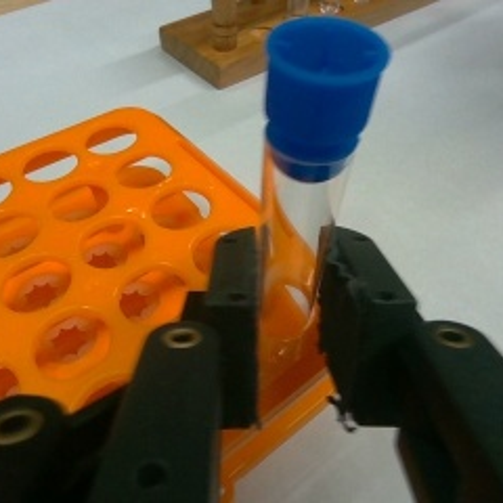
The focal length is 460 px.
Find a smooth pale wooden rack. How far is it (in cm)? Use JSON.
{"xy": [214, 40], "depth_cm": 26.7}
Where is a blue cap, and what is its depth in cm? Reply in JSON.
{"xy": [330, 53], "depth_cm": 5.4}
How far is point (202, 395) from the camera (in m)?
0.06
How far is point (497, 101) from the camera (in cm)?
25.9
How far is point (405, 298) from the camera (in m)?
0.07
